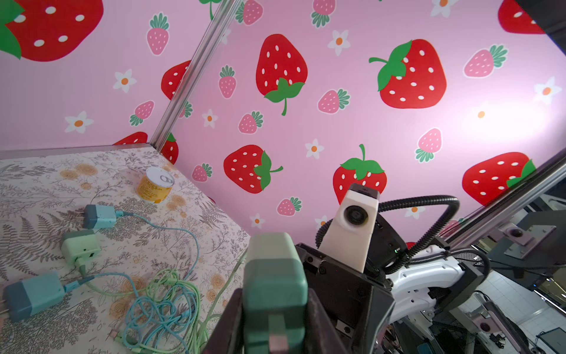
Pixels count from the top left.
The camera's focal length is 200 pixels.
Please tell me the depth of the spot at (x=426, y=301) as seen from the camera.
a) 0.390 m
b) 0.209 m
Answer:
a) 0.390 m
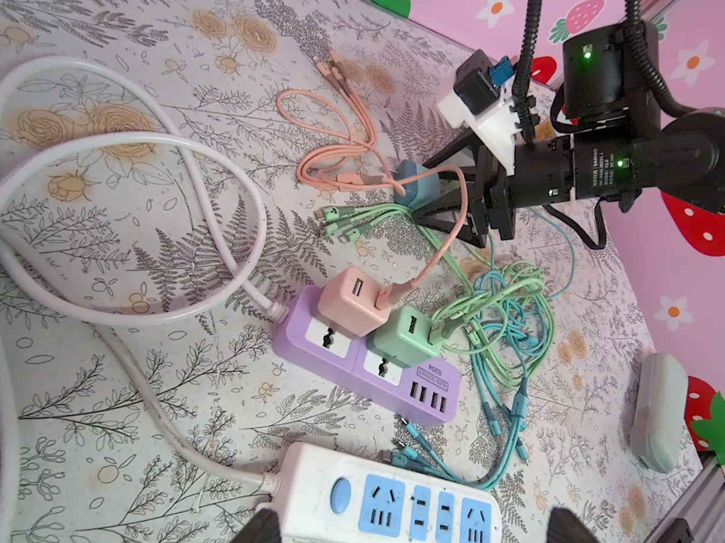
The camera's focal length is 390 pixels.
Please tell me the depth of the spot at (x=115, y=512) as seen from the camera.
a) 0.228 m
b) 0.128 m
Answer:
a) 0.228 m
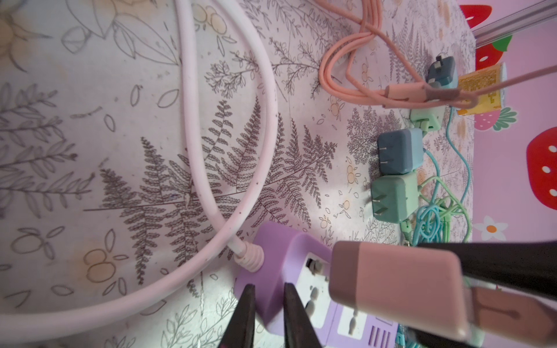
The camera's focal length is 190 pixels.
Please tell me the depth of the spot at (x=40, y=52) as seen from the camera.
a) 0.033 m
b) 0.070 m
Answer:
b) 0.070 m
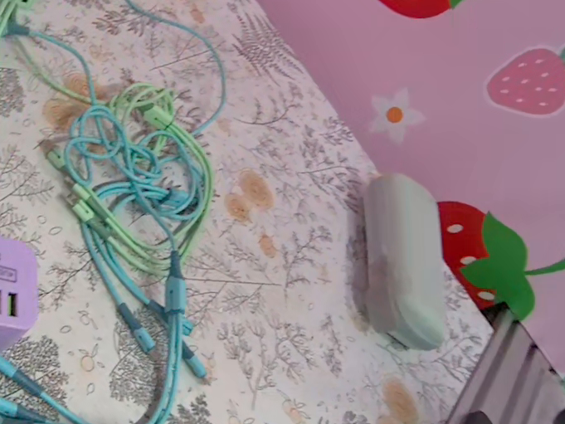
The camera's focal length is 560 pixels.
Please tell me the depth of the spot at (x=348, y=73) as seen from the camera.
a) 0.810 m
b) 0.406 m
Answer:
a) 0.810 m
